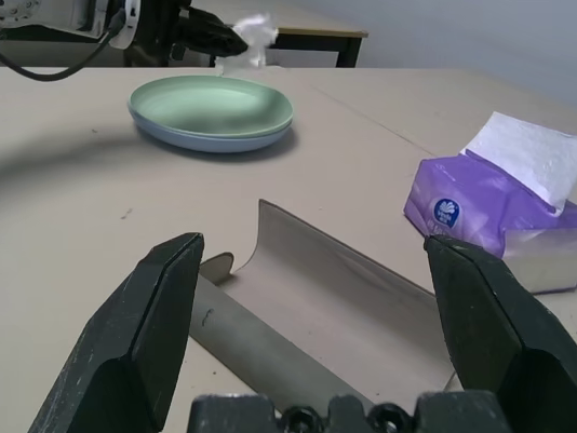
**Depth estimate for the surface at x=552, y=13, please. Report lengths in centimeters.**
131.9 centimeters

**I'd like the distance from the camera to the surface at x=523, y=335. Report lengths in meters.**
0.081 meters

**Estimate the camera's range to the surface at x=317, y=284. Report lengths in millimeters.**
290 millimeters

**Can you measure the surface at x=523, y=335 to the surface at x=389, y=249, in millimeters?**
278 millimeters

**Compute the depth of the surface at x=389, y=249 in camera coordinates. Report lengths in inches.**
14.0 inches

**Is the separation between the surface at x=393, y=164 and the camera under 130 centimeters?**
yes

